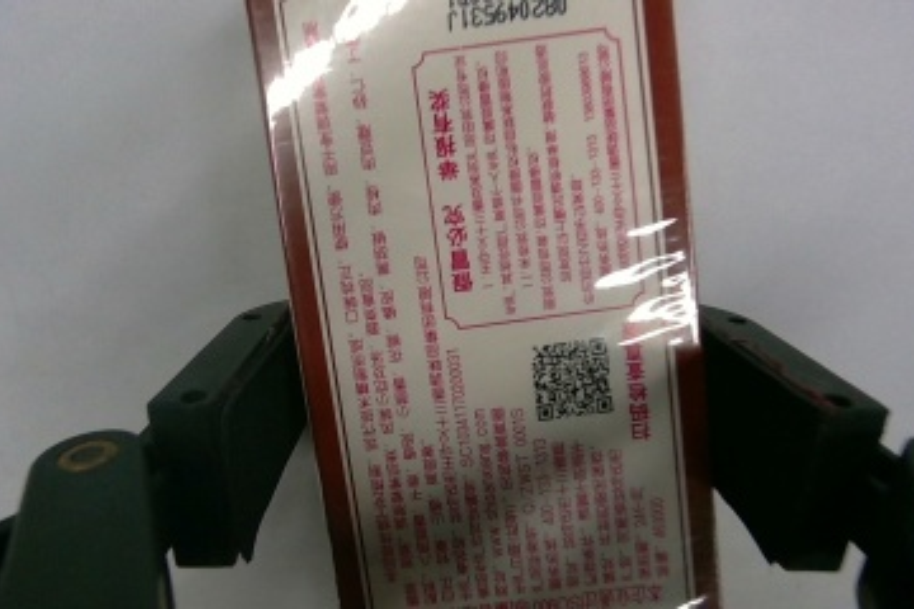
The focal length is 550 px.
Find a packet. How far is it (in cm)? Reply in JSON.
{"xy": [473, 120], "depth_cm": 6.9}
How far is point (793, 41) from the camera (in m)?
0.100
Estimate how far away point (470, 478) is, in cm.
7.5
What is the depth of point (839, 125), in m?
0.101
